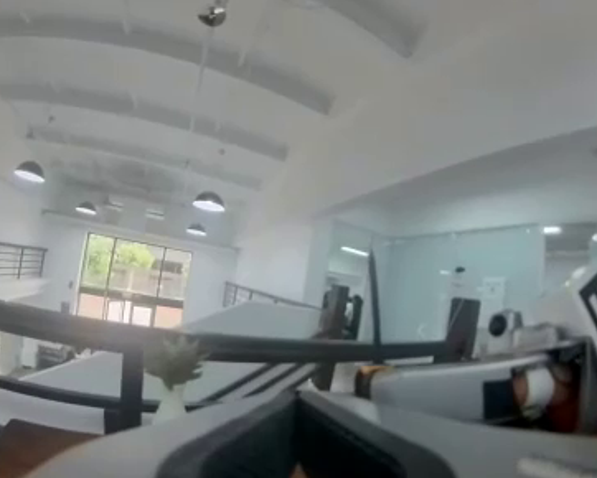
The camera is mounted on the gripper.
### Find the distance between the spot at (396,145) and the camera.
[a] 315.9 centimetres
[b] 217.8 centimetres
b

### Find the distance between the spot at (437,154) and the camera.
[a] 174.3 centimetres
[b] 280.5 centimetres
a

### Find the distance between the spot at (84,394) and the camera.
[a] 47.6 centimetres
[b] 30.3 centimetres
a

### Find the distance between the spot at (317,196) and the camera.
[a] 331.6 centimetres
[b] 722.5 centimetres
a

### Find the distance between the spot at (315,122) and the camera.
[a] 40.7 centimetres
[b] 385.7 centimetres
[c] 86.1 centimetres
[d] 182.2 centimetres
b

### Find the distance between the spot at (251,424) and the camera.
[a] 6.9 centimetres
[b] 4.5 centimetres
a

